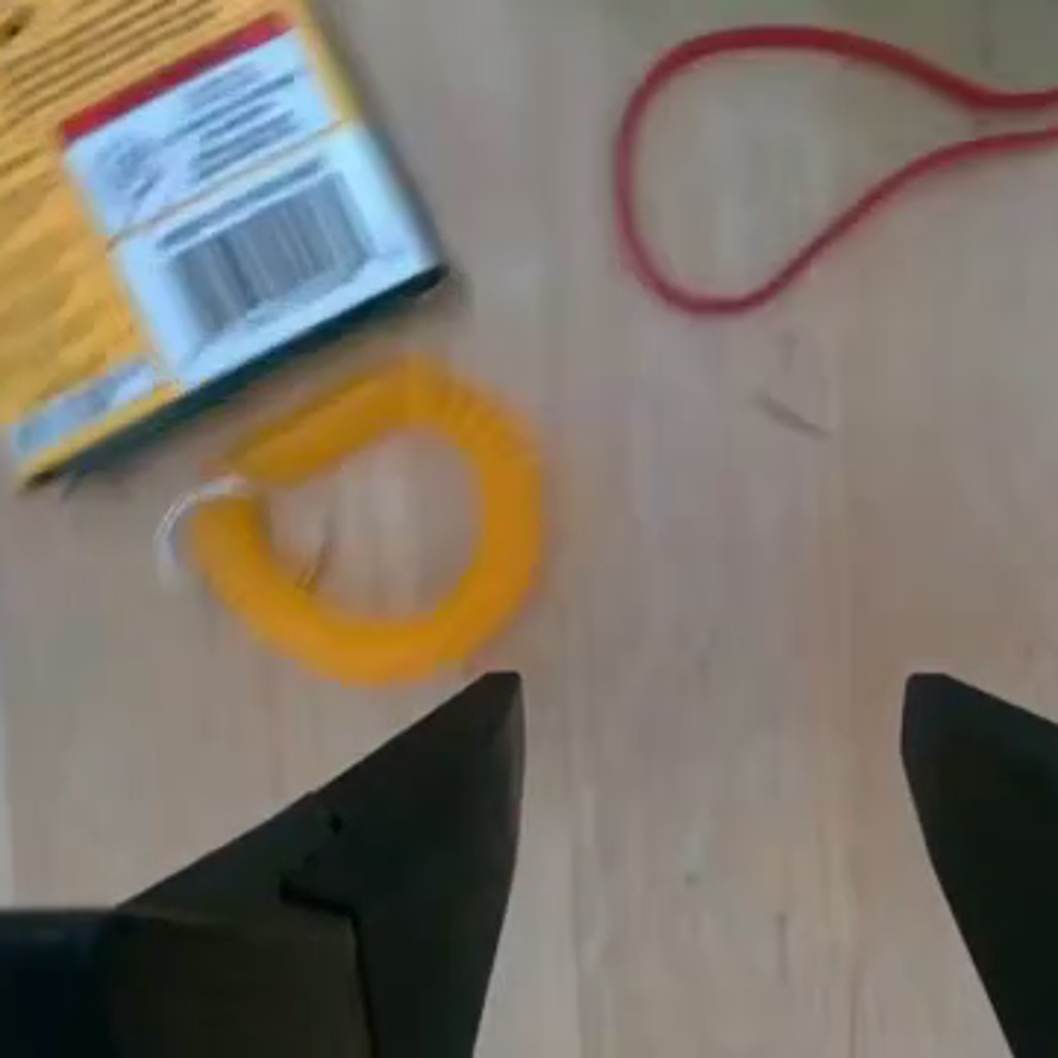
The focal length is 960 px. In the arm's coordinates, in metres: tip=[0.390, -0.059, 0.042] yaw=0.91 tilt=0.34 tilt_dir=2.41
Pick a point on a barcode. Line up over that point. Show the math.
Barcode: at (268, 260)
Where the gripper would land: (690, 657)
Error right in the image ≈ -0.062 m
Error up in the image ≈ 0.061 m
Image right, in the arm's axes = (cos(yaw), sin(yaw)) = (cos(0.91), sin(0.91)) = (0.614, 0.790)
Image up, in the arm's axes = (-sin(yaw), cos(yaw)) = (-0.790, 0.614)
Move = error right × image right + error up × image up = -0.062 × (0.614, 0.790) + 0.061 × (-0.790, 0.614) = (-0.086, -0.012) m
Goal = tip + move = (0.390, -0.059) + (-0.086, -0.012) = (0.304, -0.071) m
Length of the move = √((-0.086)² + (-0.012)²) = 0.087 m
Already lined up (within 0.02 m)? 0.087 ≥ 0.02, so no
